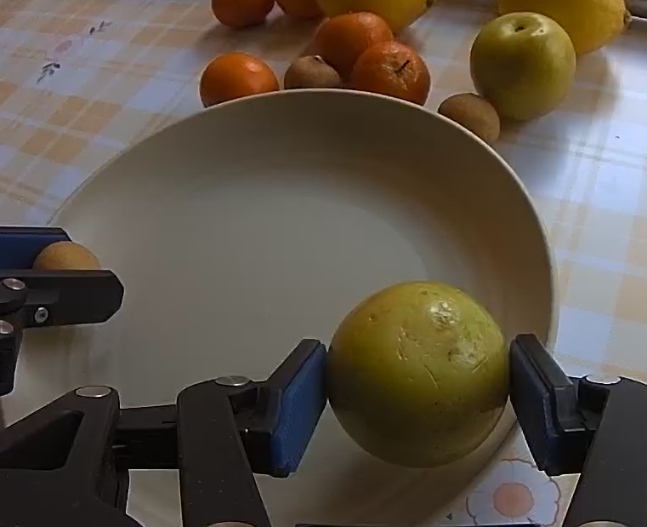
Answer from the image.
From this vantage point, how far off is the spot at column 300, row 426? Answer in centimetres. 11 centimetres.
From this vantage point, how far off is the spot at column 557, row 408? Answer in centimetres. 10 centimetres.
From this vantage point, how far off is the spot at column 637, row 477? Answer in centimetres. 7 centimetres.
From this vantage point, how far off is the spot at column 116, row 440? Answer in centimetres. 9 centimetres.
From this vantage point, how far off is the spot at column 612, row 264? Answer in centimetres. 21 centimetres.
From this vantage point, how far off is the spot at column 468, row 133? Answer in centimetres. 23 centimetres.
